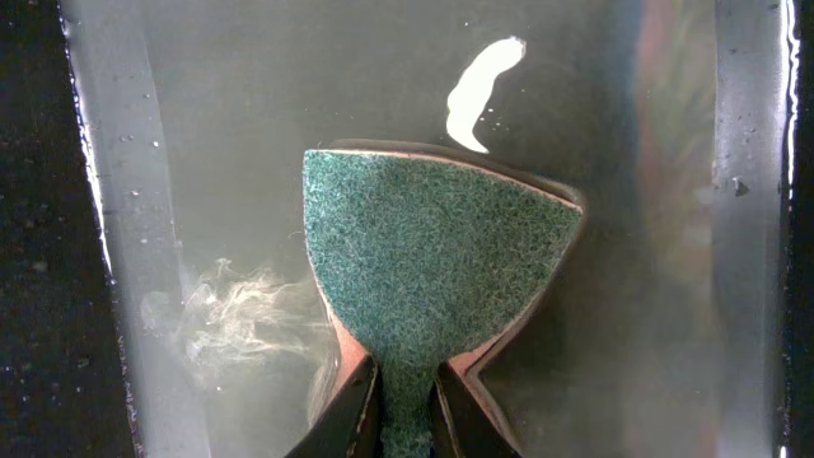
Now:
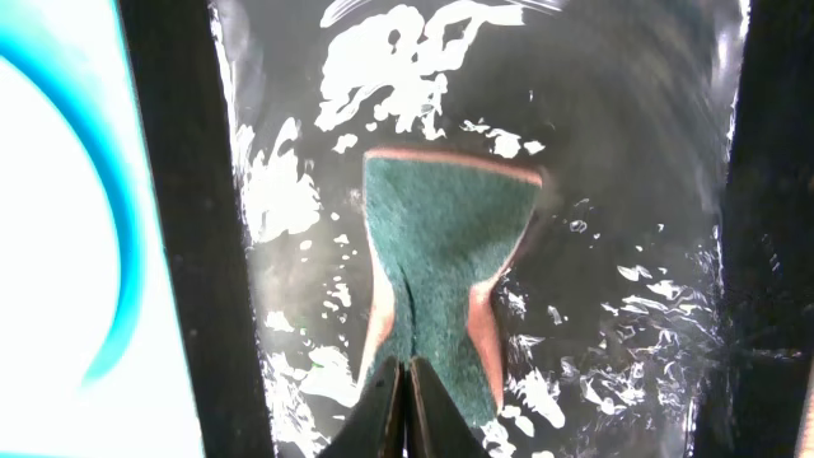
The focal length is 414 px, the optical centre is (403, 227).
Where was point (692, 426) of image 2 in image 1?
out of view
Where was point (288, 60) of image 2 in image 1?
[160, 66]
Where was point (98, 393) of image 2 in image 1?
out of view
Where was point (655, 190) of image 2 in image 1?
[686, 221]
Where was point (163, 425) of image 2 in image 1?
out of view
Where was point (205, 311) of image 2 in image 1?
[22, 433]
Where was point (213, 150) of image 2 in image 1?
[51, 192]
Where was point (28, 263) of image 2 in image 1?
out of view
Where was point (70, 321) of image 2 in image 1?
out of view
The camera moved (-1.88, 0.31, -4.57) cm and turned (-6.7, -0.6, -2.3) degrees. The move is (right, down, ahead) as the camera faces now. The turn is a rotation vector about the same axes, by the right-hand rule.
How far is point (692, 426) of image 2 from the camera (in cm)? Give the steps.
Match in image 1: out of view, so can't triangulate
Depth by eye ≈ 15.4 cm
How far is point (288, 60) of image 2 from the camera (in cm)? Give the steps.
Match in image 1: (160, 66)
Lens distortion: small
Without the rotation = (160, 66) rotated by (6.7, 0.6, 2.3) degrees = (160, -2)
Shift in x = 160 - 288 = -128 px
Pixels from centre = 160 - 403 = -243 px
Depth = (focal length * move right - pixels from centre * move ahead) / shift = (414 * (-1.88) - (-243) * (-4.57)) / (-128) = (-778.32 - 1110.51) / (-128) = -1888.83 / (-128) = 14.8 cm
